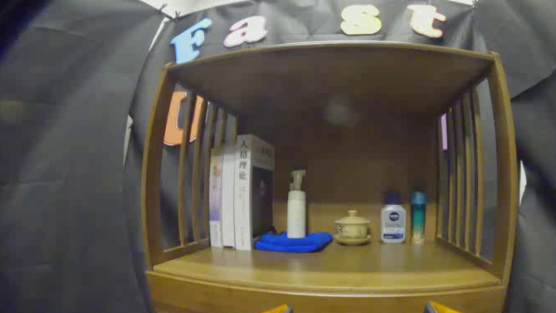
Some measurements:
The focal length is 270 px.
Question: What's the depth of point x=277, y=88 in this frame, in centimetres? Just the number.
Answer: 53.6

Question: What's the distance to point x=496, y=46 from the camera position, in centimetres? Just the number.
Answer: 81.0

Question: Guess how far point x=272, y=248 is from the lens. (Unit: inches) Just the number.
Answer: 20.3

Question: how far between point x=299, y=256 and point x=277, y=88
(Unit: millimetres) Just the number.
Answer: 380

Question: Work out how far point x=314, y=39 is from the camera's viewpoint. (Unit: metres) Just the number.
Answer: 1.188

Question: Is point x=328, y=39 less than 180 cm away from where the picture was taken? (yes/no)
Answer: yes

